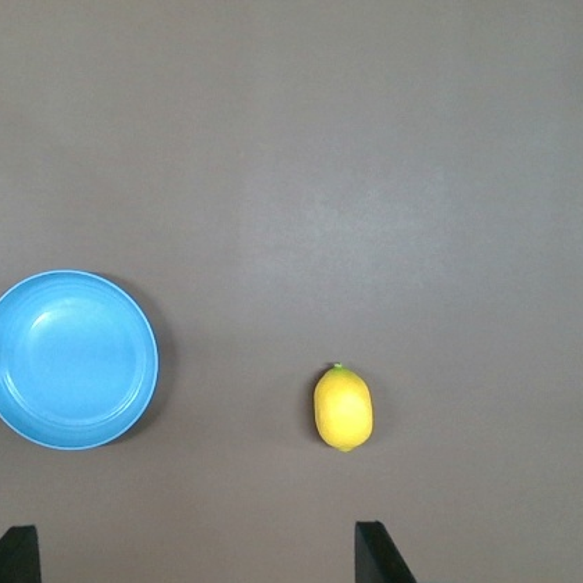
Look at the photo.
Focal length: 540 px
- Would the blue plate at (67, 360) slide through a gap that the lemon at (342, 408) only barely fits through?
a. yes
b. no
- b
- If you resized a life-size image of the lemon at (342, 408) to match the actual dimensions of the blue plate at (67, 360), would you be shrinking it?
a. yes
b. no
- b
